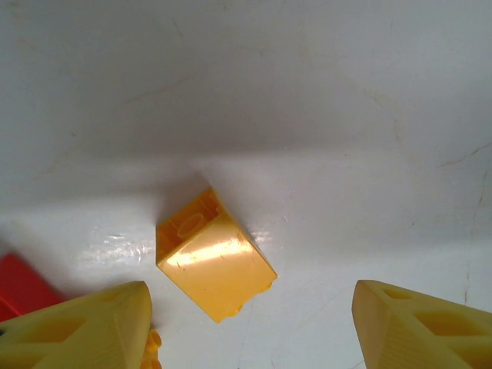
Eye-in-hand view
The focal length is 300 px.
Operator: Would moving the red brick at column 23, row 286 rightward in the camera view bring it horizontally closer to the skewed yellow brick at column 215, row 261?
Robot: yes
Operator: Suppose the red brick at column 23, row 286 gets towed away from the skewed yellow brick at column 215, row 261. Which side of the red brick at column 23, row 286 is at the front, left or right?
Robot: left
